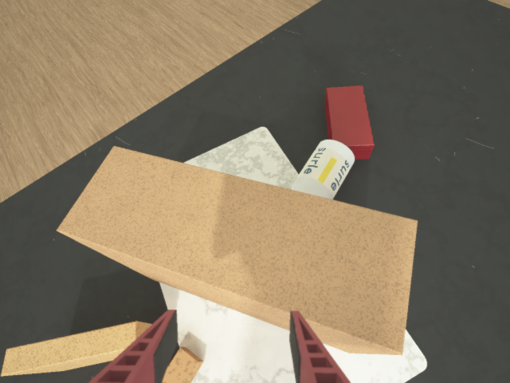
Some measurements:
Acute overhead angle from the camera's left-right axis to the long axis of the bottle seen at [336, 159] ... 57°
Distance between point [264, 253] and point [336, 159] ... 20.8 cm
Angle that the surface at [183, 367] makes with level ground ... 0°
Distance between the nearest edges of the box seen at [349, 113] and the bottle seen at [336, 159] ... 0.5 cm
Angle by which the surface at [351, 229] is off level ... 0°
